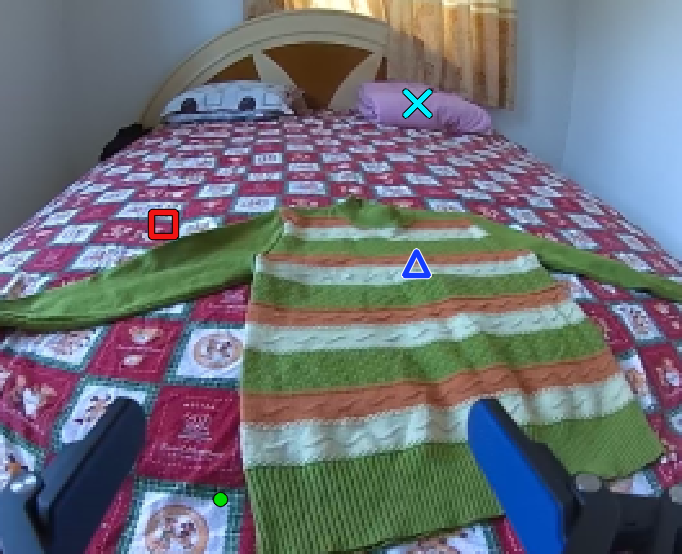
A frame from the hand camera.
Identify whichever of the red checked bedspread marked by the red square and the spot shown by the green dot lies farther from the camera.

The red checked bedspread marked by the red square.

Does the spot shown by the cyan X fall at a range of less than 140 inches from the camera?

Yes.

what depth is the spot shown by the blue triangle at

20.9 inches.

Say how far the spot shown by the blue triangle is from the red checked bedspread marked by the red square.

17.2 inches.

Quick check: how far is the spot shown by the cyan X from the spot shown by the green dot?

62.6 inches.

